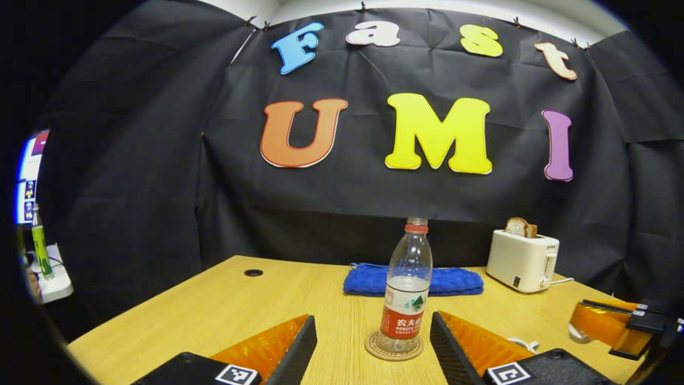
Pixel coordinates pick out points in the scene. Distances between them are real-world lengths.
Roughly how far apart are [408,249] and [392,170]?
44.3cm

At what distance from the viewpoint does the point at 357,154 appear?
2.314ft

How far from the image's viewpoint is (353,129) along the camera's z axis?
28.38 inches

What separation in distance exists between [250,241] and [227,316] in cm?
45.8

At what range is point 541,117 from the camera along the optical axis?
586 millimetres

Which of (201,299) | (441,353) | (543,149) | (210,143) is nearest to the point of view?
(441,353)

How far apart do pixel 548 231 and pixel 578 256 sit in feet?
0.58

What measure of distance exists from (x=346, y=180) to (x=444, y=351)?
62.5 cm

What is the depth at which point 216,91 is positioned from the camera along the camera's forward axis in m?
0.78

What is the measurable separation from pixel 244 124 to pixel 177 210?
0.42 meters

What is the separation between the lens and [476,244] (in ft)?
2.06

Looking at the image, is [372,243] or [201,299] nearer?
[201,299]

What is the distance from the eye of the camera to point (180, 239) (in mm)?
665

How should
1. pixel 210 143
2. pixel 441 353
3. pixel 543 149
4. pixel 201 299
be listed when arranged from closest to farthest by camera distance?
pixel 441 353 < pixel 201 299 < pixel 543 149 < pixel 210 143

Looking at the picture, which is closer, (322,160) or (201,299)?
(201,299)

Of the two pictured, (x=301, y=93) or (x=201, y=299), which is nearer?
(x=201, y=299)

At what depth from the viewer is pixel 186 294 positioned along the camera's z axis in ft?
1.26

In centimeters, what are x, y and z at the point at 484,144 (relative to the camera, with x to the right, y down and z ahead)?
(43.7, -18.7, 63.4)

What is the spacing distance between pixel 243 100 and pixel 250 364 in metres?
0.94

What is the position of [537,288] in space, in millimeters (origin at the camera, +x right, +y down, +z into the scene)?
(467, 252, 374)

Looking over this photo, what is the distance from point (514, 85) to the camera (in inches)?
24.67

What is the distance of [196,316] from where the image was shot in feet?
1.00

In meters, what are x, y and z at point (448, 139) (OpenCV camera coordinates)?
(0.315, -0.193, 0.653)
